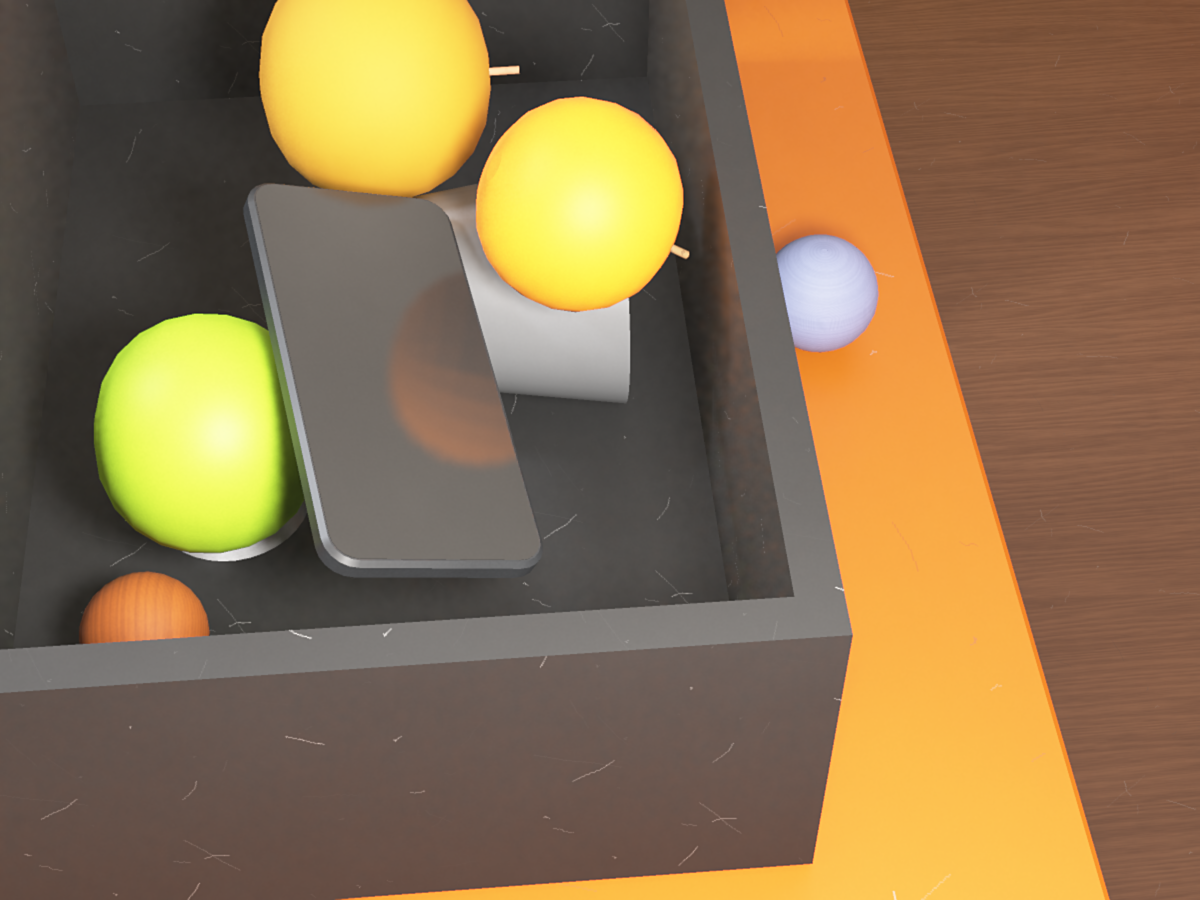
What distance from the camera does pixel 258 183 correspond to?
0.796 m

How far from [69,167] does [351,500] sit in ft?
0.946

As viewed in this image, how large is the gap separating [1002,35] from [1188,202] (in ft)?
0.961

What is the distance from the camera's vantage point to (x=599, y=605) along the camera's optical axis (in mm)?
665

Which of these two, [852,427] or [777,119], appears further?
[777,119]

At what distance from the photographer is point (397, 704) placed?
20.54 inches

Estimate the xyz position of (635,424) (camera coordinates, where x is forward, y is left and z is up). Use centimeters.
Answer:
(71.6, -1.3, 0.9)

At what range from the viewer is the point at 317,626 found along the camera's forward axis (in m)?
0.659

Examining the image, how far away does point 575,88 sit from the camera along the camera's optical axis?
0.834 metres

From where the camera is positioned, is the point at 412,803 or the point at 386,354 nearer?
the point at 412,803

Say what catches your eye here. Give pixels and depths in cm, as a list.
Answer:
- ball (826, 291): 71.3 cm

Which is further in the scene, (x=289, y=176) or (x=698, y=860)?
(x=289, y=176)

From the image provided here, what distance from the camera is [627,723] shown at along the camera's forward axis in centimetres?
53.8

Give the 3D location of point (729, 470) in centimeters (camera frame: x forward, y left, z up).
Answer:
(64.3, -4.1, -0.7)

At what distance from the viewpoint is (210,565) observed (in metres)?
0.674

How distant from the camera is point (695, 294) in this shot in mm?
709

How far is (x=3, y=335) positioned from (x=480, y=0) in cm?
24.7

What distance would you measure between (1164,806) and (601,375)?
0.979m
